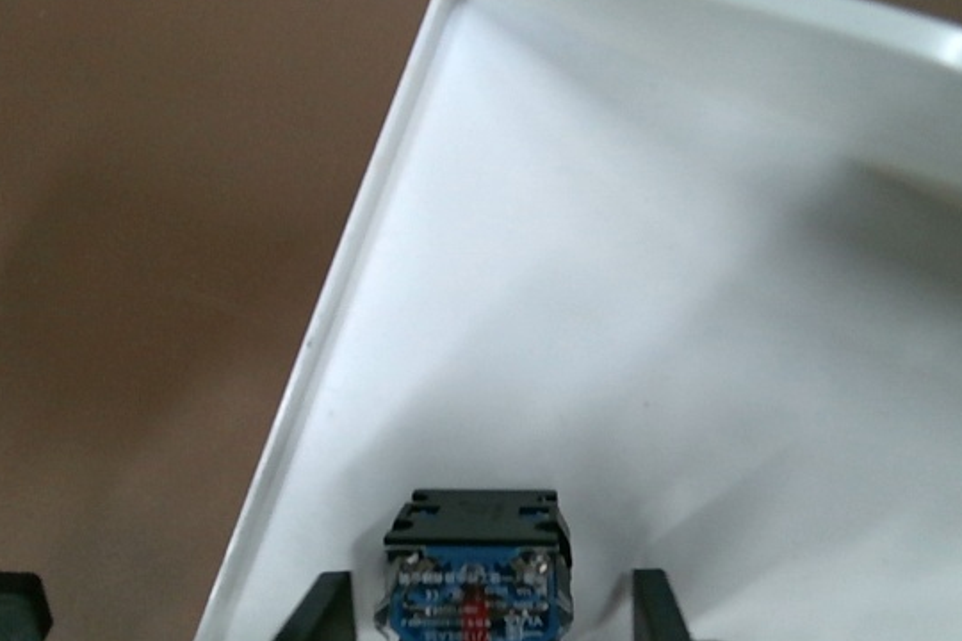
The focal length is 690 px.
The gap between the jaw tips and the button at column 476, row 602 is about 3.9 centimeters.
